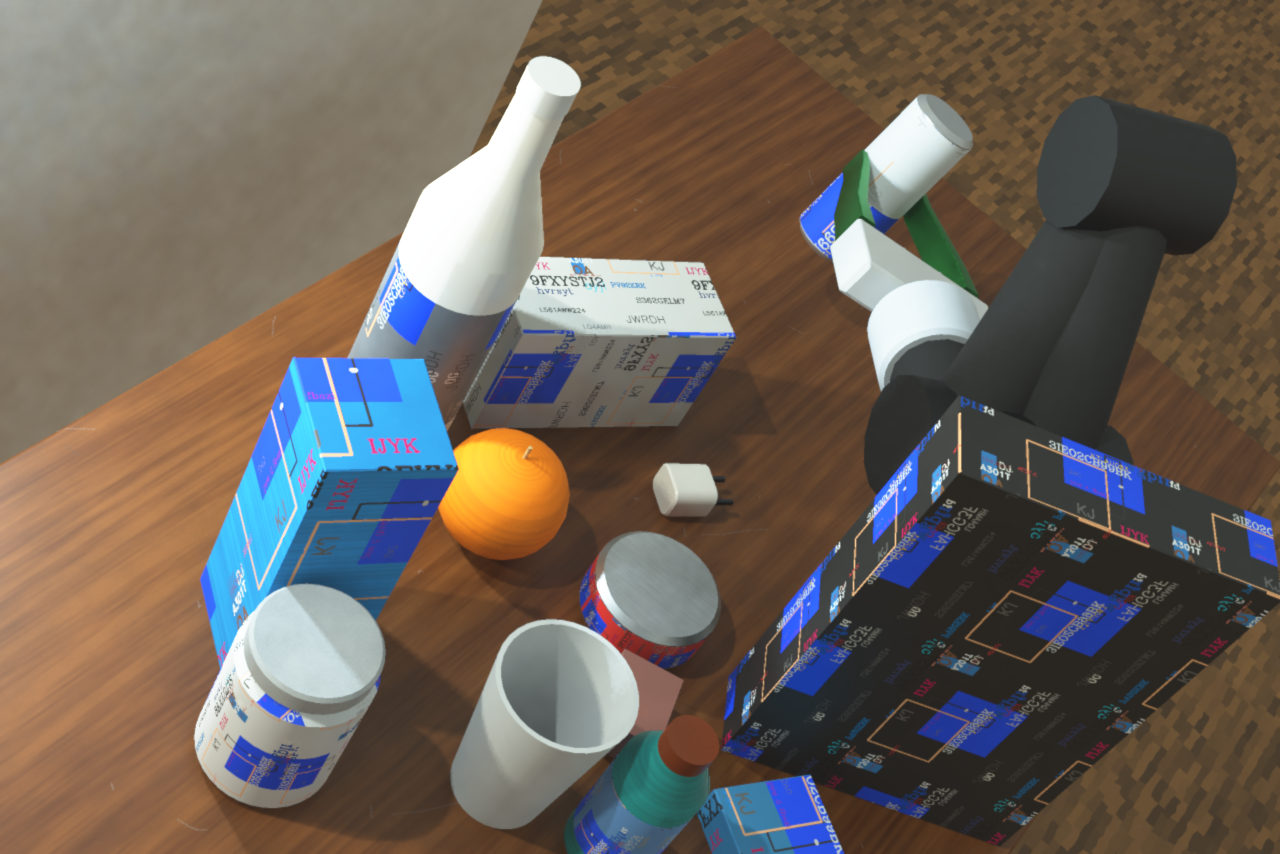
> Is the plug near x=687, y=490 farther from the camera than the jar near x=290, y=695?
yes
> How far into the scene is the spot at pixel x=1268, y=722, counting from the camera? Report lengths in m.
2.52 m
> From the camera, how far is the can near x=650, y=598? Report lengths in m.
1.17 m
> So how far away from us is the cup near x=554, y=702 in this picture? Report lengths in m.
1.07 m
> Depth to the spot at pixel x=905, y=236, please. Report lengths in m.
1.57 m
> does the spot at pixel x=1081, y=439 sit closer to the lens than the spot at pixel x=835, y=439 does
yes
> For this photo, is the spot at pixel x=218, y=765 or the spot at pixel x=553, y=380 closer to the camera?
the spot at pixel x=218, y=765
